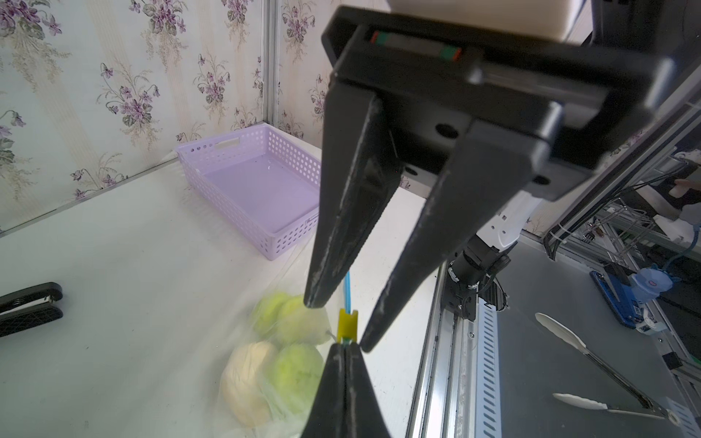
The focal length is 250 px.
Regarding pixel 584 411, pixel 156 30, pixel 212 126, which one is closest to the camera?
pixel 584 411

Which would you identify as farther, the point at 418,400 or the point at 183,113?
the point at 183,113

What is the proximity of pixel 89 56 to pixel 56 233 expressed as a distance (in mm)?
311

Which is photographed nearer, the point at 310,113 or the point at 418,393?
the point at 418,393

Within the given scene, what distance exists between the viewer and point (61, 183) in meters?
0.488

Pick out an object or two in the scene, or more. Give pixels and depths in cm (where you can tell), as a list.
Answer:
- purple basket (258, 189): 63.0 cm
- light-blue zip strip (347, 289)
- yellow slider (348, 324)

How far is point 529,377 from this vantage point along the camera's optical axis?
1.464ft

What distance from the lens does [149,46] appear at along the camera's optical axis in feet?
1.748

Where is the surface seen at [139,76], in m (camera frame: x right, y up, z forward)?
(-0.457, 0.288, 0.540)

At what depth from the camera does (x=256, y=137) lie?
69.6cm

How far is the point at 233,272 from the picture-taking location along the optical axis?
456 millimetres

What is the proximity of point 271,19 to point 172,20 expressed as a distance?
303mm

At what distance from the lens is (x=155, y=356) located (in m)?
0.343

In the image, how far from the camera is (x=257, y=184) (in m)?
0.641

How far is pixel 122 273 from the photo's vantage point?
0.411 meters

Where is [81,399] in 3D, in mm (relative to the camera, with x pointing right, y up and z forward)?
(-323, -209, 298)

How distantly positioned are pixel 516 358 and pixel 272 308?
0.465 m

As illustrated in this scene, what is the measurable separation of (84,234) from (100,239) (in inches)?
1.14
